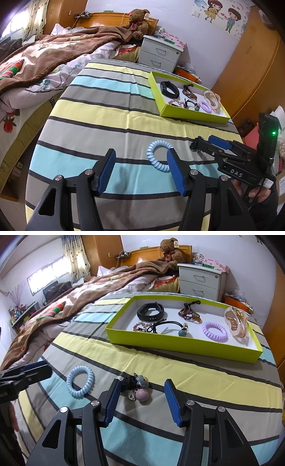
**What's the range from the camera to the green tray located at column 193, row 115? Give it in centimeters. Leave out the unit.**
23.3

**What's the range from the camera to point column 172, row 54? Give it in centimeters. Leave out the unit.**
84.6

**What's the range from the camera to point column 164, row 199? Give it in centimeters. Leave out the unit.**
12.2

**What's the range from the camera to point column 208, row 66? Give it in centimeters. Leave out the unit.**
112.5

